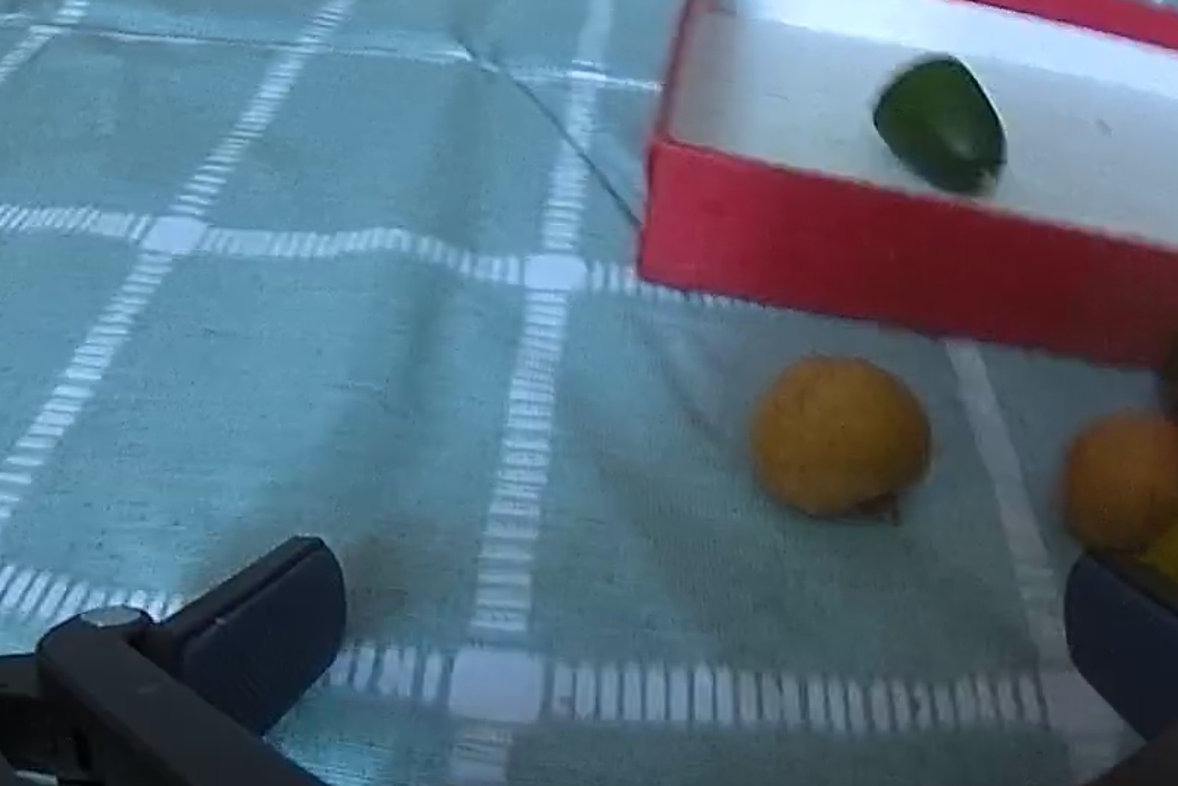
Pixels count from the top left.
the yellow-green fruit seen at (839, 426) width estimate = 0.03 m
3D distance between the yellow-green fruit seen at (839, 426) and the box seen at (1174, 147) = 0.23 m
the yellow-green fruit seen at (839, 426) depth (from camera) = 0.18 m
